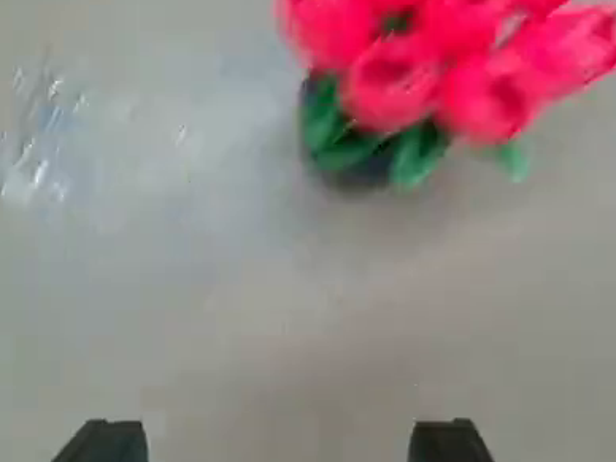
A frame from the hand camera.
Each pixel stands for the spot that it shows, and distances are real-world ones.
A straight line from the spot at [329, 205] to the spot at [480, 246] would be 14.1 centimeters long.
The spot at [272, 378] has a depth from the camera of 54.7 centimeters.
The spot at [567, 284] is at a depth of 55.5 centimeters.
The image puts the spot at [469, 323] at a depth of 55.3 centimeters.
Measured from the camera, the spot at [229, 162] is 54.2 centimeters away.
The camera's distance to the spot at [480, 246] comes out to 55.1 centimeters.
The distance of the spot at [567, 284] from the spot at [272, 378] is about 28.2 centimeters.
